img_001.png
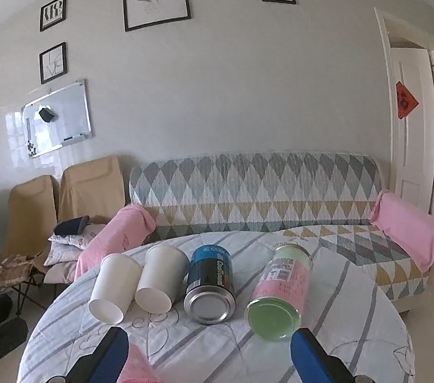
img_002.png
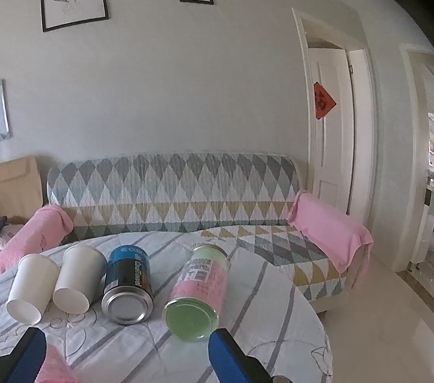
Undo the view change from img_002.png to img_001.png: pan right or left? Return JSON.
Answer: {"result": "right"}
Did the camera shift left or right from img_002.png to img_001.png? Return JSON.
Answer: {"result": "left"}
